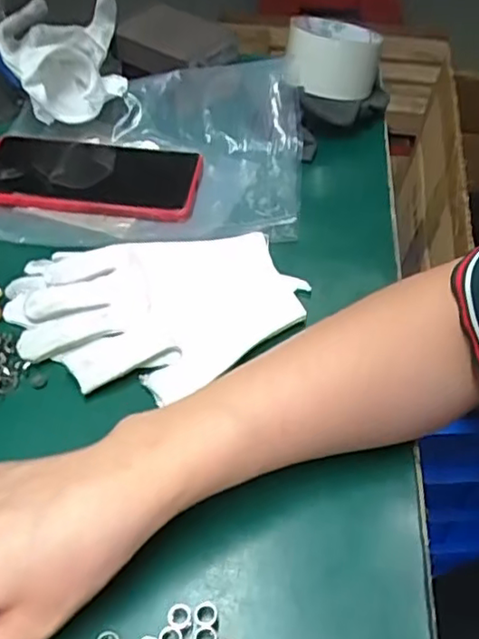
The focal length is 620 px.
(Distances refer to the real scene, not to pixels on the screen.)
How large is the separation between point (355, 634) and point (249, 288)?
0.723 ft

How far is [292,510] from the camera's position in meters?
0.314

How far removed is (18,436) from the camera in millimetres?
354

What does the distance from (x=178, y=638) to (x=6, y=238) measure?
12.14 inches

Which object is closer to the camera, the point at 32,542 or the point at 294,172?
the point at 32,542

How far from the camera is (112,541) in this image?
0.256 metres

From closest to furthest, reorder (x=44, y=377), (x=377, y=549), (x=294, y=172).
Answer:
(x=377, y=549) < (x=44, y=377) < (x=294, y=172)

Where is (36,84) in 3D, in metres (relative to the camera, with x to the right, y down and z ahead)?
(-0.152, -0.176, 0.491)

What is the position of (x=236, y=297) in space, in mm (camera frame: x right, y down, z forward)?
(-2, -14, 409)

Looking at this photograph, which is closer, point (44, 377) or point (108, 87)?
point (44, 377)

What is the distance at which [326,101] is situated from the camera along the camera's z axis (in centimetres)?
54.1

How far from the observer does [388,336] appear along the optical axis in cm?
31.0

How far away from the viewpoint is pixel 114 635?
0.885ft

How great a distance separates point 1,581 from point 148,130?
15.36 inches

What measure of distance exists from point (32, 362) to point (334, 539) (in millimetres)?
204

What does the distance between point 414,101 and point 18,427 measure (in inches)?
72.53

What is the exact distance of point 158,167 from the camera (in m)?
0.509

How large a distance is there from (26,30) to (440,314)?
16.51 inches

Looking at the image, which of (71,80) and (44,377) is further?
(71,80)

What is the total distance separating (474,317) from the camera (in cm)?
29.9

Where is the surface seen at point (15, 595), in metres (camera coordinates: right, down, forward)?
(-0.088, 0.108, 0.242)

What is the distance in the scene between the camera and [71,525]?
25.2 cm

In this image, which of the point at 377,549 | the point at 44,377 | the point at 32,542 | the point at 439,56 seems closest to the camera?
the point at 32,542
